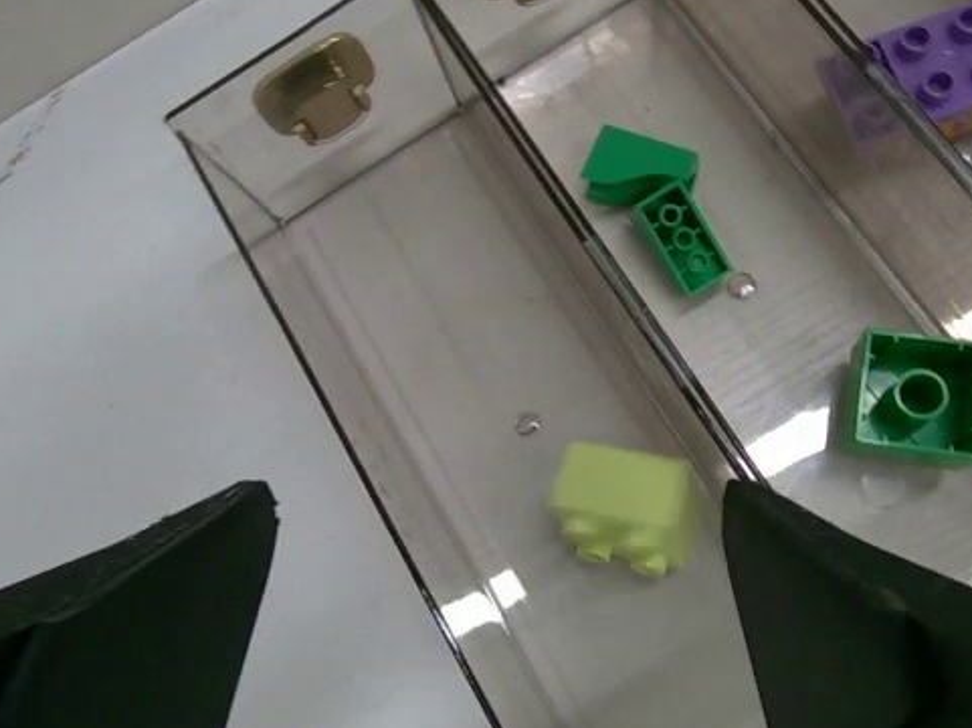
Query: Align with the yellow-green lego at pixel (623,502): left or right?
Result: right
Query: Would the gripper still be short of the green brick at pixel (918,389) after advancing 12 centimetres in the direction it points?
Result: no
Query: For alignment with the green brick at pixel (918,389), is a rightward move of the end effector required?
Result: yes
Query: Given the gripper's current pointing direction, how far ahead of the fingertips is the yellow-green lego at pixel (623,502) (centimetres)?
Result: 3.1 centimetres
